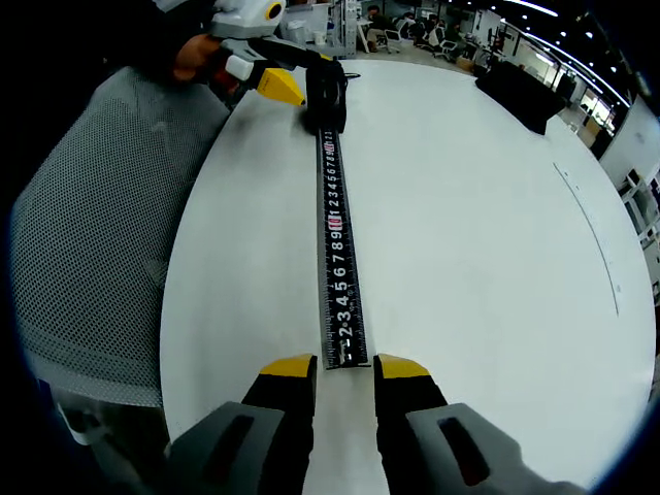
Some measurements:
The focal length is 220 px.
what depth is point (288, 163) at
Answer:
Approximately 21.4cm.
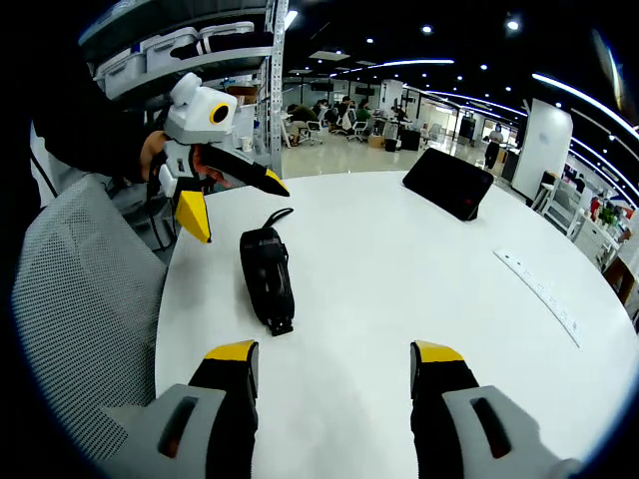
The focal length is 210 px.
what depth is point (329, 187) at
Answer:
Approximately 52.6cm.
